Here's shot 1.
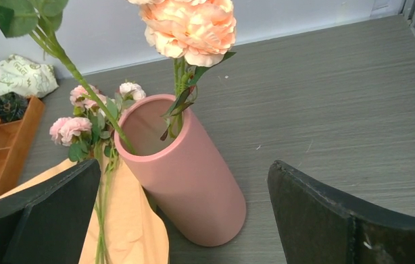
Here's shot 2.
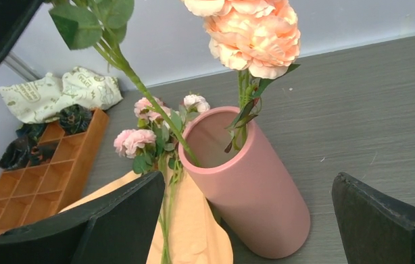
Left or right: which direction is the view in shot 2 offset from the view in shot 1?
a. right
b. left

b

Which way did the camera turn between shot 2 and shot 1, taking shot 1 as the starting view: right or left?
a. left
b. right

a

